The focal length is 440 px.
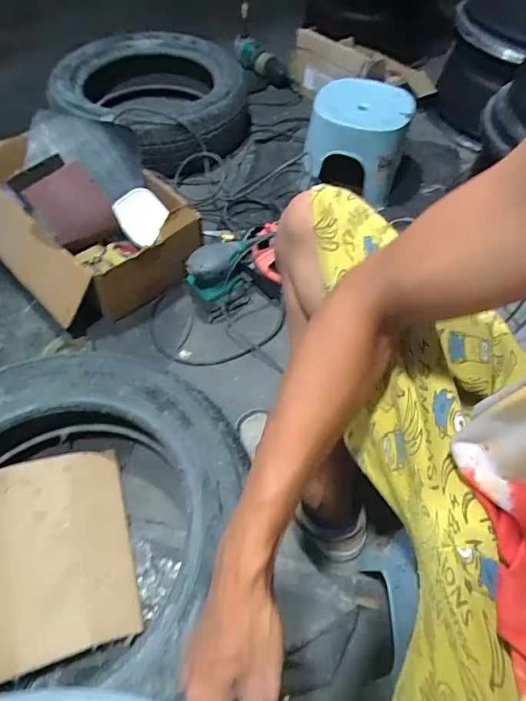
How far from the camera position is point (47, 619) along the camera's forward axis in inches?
22.00

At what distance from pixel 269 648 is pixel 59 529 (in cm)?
44.6

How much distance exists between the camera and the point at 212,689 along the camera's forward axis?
306 millimetres

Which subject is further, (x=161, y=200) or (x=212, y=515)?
(x=161, y=200)

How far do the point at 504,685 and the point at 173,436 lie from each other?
0.461 metres

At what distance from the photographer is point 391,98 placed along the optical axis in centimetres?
105.2

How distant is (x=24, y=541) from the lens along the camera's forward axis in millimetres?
618

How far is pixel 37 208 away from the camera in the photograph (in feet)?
2.774

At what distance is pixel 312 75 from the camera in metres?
1.392

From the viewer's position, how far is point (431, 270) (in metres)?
0.278

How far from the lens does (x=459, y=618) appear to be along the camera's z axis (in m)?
0.307

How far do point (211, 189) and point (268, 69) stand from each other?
52.9 cm

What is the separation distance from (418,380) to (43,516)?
56.5cm

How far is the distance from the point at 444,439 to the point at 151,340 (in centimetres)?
64.6

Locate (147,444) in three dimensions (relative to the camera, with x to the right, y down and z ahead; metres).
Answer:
(-0.192, 0.157, 0.731)

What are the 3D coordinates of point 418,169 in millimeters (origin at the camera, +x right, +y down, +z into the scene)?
(408, -475, 1153)

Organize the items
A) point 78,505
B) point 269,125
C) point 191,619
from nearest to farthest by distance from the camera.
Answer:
point 191,619 < point 78,505 < point 269,125

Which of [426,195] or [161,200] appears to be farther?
[426,195]

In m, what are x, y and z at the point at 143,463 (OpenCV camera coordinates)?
(-0.201, 0.189, 0.738)

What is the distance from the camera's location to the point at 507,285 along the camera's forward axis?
252mm

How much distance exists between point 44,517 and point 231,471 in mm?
295

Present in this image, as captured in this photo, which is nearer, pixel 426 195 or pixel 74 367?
pixel 74 367

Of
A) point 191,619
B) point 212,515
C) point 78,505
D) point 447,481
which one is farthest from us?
point 78,505
